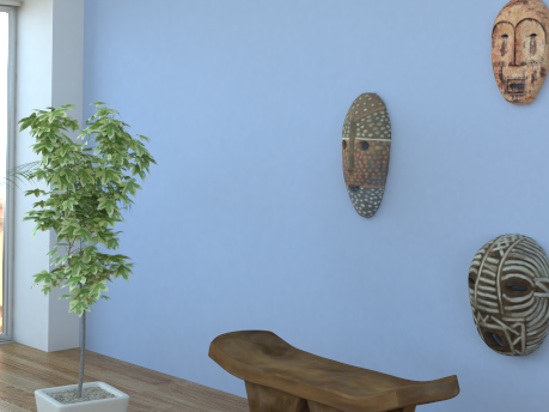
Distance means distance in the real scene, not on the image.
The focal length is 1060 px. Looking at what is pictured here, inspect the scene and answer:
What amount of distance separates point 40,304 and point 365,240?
242 centimetres

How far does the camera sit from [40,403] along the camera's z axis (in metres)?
4.39

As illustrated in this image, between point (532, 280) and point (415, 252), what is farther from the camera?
point (415, 252)

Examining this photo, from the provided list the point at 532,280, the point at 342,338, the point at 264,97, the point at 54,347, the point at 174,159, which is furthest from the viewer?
the point at 54,347

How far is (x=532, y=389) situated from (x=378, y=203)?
3.36 feet

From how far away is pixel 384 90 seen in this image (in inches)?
176

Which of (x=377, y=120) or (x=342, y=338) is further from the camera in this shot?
(x=342, y=338)

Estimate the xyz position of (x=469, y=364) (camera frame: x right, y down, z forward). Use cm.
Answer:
(77, 63, 419)

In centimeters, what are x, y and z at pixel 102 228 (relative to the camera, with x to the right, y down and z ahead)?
(-67, 8, 420)

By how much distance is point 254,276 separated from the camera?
514 centimetres

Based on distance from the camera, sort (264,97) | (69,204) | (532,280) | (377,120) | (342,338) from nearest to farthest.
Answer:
(532,280) → (69,204) → (377,120) → (342,338) → (264,97)

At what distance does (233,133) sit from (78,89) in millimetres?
1371

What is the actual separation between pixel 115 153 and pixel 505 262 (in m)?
1.61

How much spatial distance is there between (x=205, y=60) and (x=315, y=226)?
3.67 ft

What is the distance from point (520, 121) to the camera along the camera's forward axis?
3.95 metres

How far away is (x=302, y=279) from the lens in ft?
16.0

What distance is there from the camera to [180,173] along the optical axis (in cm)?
554

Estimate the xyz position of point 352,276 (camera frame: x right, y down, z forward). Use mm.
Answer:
(342, 305, 4649)

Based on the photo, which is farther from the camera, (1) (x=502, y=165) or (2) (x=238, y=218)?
(2) (x=238, y=218)

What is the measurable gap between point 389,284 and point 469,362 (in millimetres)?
501

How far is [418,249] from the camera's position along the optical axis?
4362mm

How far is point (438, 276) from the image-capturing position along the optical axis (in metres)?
4.29

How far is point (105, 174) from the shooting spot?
4213 millimetres
